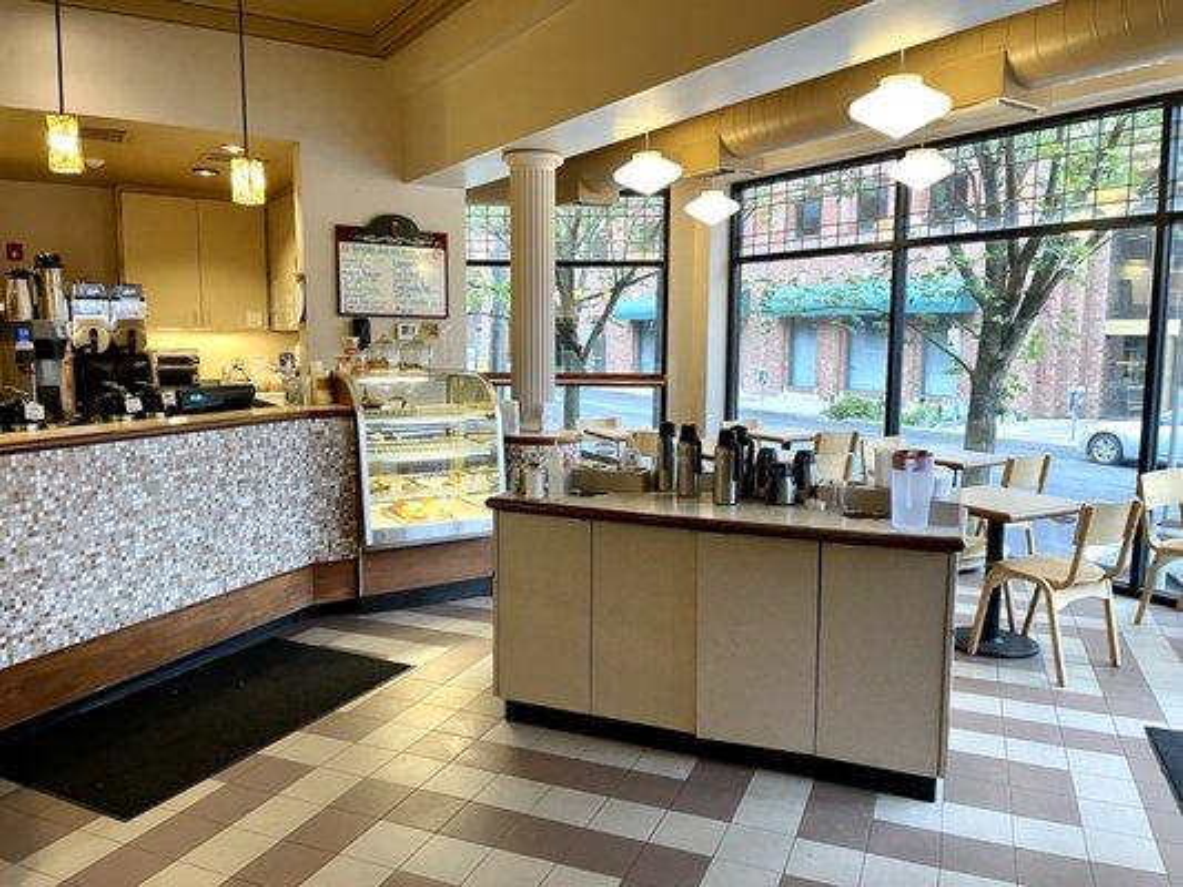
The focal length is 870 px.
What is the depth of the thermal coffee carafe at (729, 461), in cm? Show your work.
Opposite edges: (729, 426), (726, 506)
Actual size ≈ 32.5 cm
Apparent size = sqrt((729 - 726)^2 + (506 - 426)^2) = 80 px
Depth = focal length * actual size / apparent size = 870 * 32.5 / 80 = 353.4 cm
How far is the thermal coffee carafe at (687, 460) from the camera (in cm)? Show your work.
Opposite edges: (690, 423), (688, 497)
Actual size ≈ 32.1 cm
Apparent size = sqrt((690 - 688)^2 + (497 - 423)^2) = 74 px
Depth = focal length * actual size / apparent size = 870 * 32.1 / 74 = 377.4 cm
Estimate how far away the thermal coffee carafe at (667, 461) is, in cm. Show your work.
Opposite edges: (667, 420), (666, 492)
Actual size ≈ 32.3 cm
Apparent size = sqrt((667 - 666)^2 + (492 - 420)^2) = 72 px
Depth = focal length * actual size / apparent size = 870 * 32.3 / 72 = 390.3 cm
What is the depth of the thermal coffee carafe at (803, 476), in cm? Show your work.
Opposite edges: (801, 449), (805, 502)
Actual size ≈ 22.1 cm
Apparent size = sqrt((805 - 801)^2 + (502 - 449)^2) = 53 px
Depth = focal length * actual size / apparent size = 870 * 22.1 / 53 = 362.8 cm
